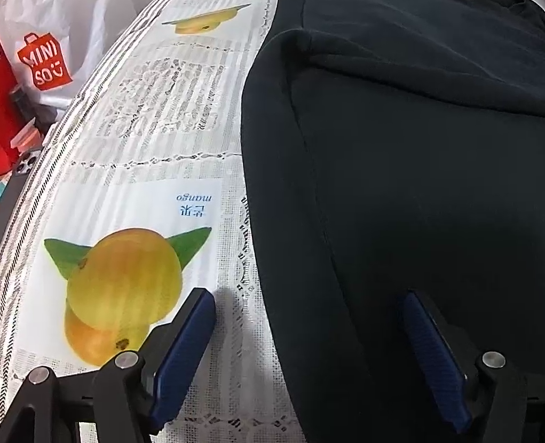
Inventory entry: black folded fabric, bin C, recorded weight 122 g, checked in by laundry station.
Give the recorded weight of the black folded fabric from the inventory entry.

122 g

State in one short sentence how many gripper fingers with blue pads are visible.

Two gripper fingers with blue pads are visible.

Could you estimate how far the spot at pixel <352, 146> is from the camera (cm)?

15.6

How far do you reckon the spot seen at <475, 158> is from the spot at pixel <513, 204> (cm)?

3.4

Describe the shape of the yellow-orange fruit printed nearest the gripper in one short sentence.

The printed fruit is round.

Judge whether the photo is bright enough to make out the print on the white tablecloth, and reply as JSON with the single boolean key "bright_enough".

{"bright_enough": true}

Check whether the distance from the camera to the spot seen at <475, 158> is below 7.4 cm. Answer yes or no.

No

